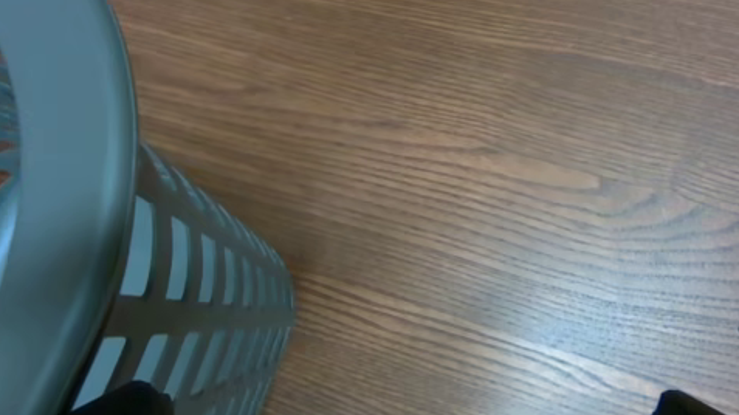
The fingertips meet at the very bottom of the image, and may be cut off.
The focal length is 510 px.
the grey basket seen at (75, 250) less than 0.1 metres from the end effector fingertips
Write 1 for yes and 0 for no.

1

